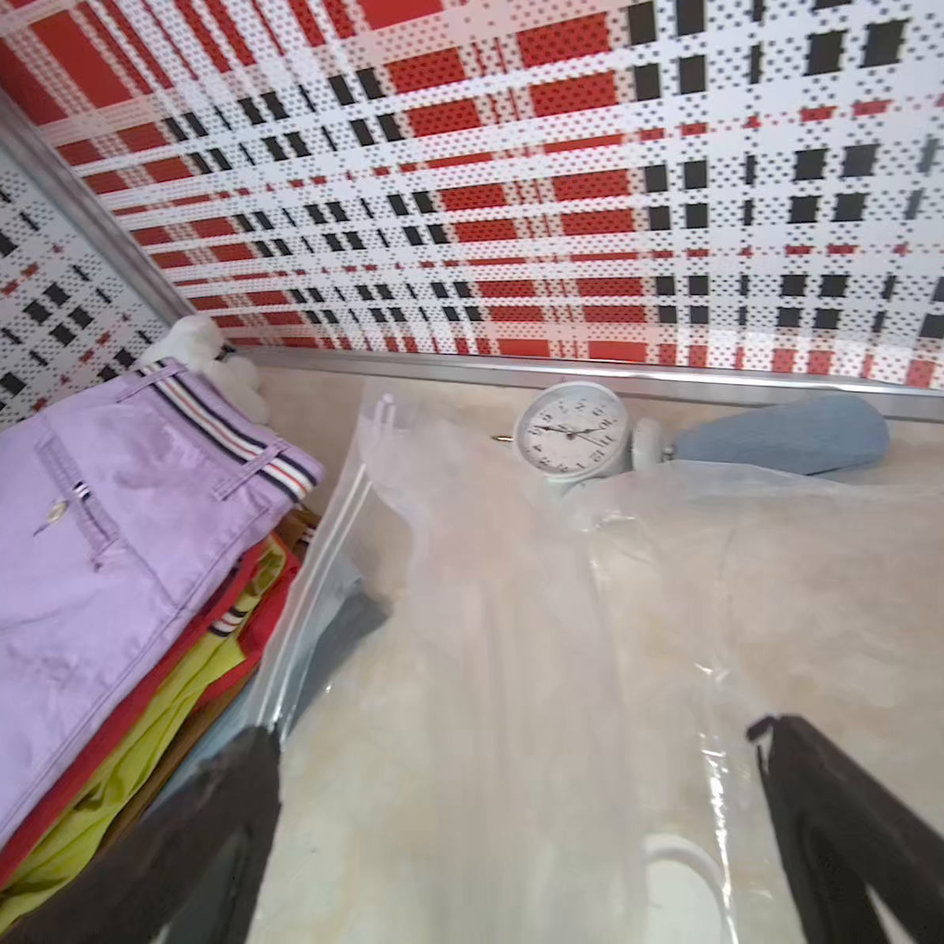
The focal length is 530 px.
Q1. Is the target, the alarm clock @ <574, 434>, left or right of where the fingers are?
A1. right

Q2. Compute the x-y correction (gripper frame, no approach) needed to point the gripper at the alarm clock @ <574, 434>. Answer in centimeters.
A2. 5.3cm right, then 10.0cm down

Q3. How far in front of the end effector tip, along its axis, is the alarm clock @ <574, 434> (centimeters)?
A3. 37.4cm

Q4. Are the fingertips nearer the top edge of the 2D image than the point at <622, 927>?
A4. yes

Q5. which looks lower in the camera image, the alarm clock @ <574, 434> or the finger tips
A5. the finger tips

